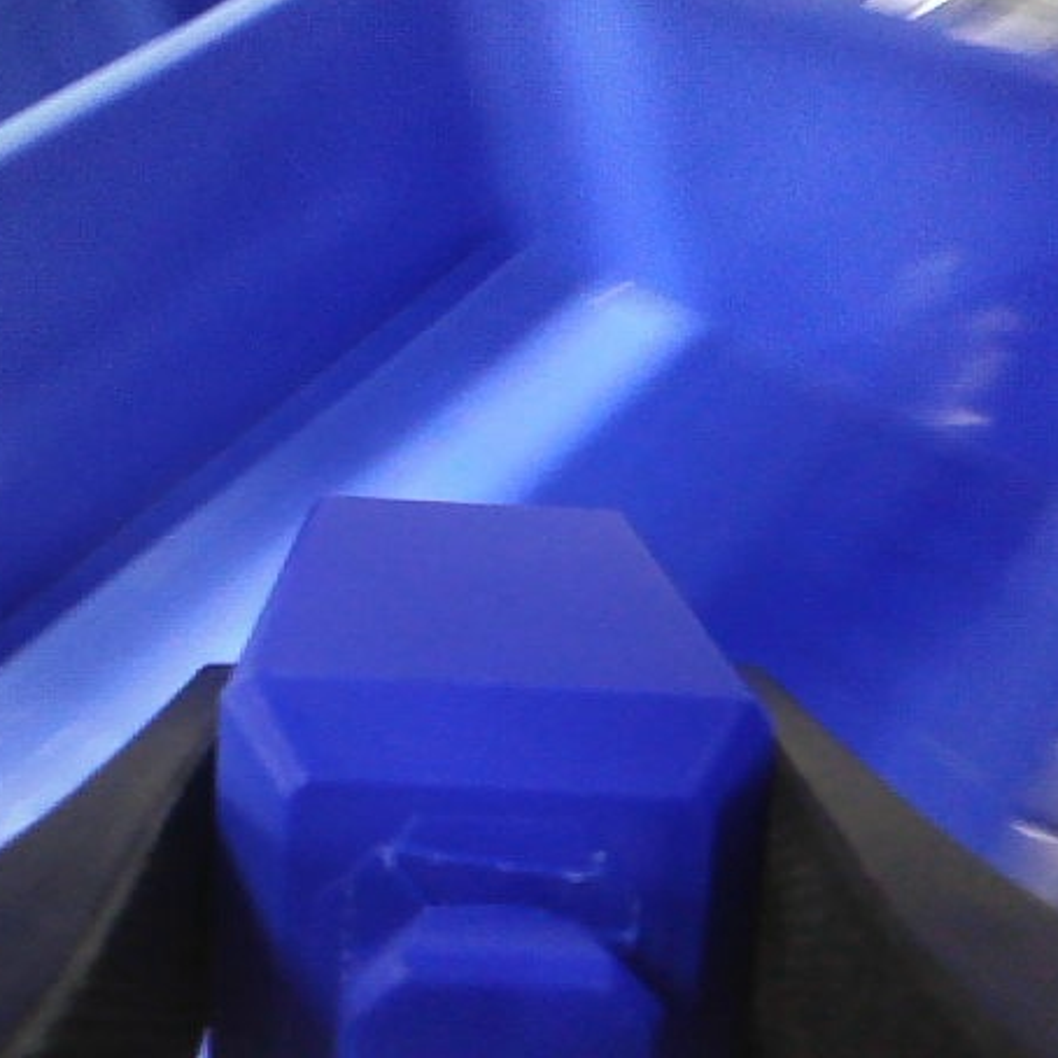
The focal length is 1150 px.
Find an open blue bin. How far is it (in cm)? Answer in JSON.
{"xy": [89, 404], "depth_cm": 42.4}
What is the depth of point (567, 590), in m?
0.120
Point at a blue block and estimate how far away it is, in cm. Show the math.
Location: (483, 756)
Endpoints: (217, 778), (767, 778)
Apparent size = 767 - 217 = 550 px
Actual size: about 4.4 cm
Distance from the camera = focal length * actual size / apparent size = 1150 * 4.4 / 550 = 9.2 cm
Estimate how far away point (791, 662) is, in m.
0.400
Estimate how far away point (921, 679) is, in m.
0.388
